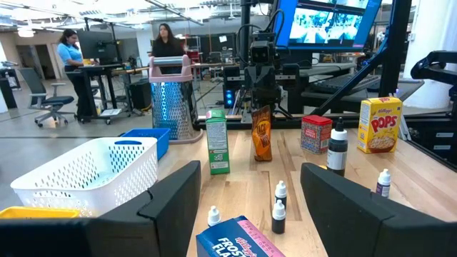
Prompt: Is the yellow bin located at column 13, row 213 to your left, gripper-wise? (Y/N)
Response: Y.

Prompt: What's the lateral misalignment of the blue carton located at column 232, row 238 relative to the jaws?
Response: Left by 9 mm.

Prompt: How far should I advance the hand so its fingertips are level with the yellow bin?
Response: 159 mm.

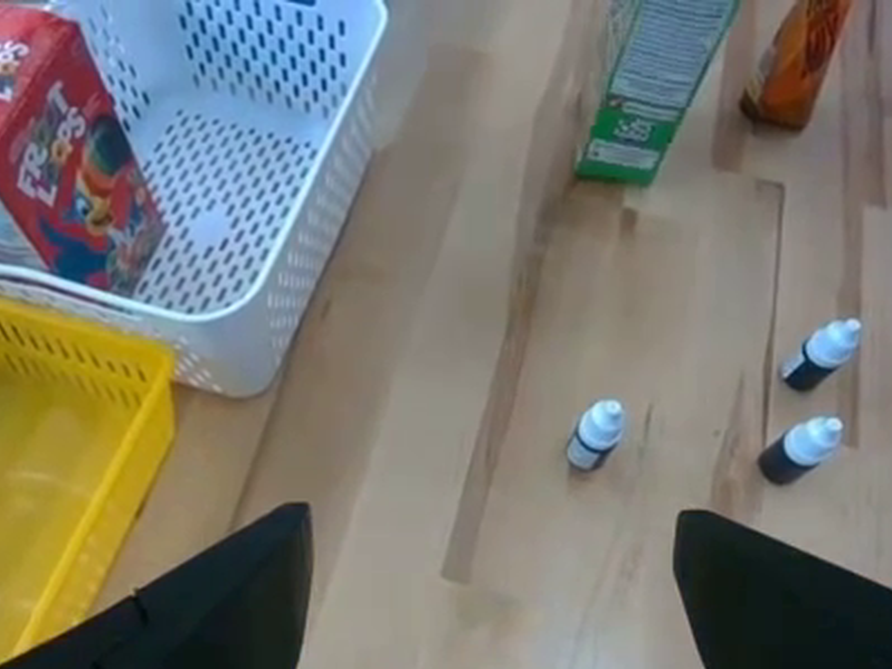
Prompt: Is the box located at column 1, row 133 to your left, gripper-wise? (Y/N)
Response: Y.

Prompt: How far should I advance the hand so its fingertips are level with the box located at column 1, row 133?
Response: 158 mm.

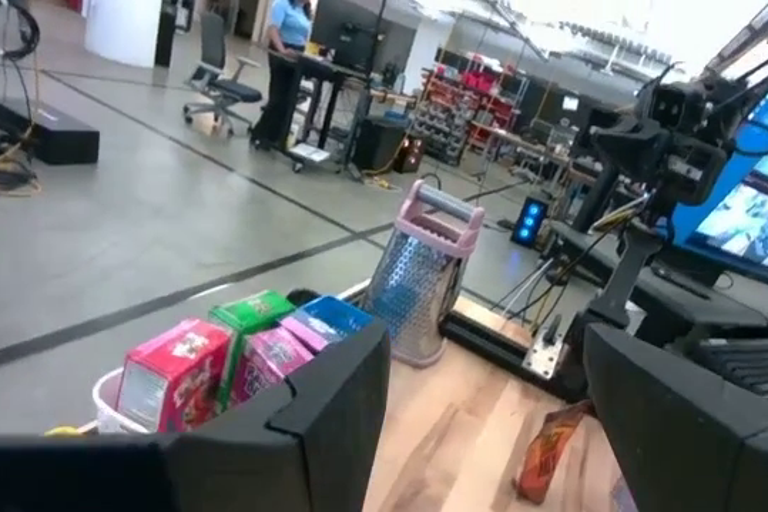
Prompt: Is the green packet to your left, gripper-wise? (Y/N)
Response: Y.

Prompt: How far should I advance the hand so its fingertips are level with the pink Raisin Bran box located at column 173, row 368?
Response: 200 mm.

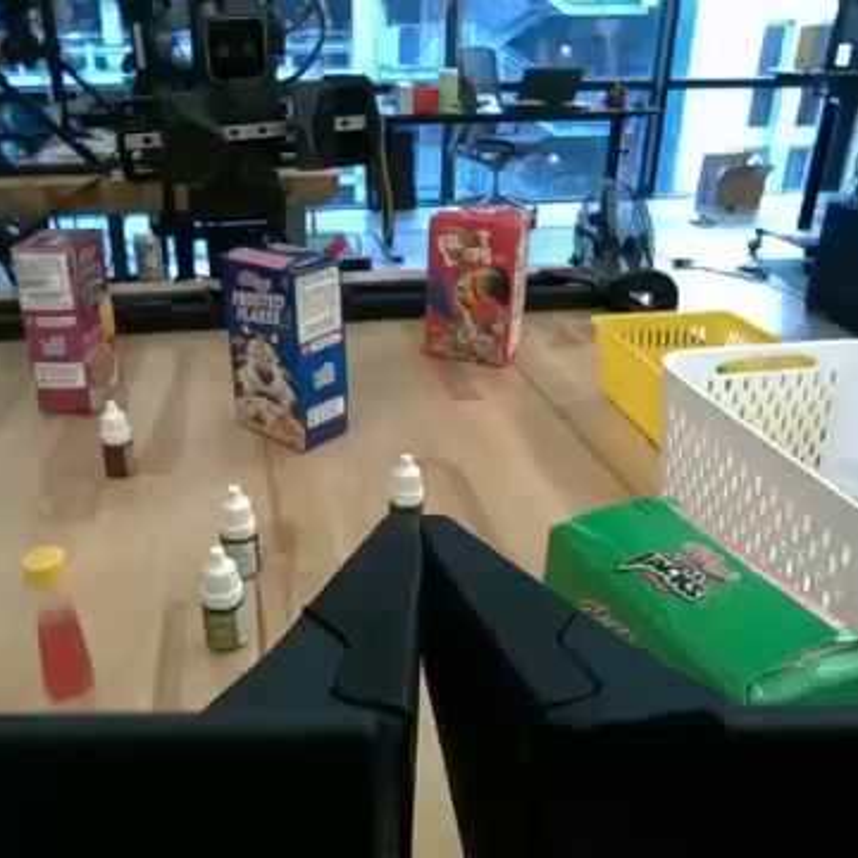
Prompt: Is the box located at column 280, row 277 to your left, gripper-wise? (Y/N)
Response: Y.

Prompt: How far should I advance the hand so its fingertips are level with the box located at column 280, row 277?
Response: 372 mm.

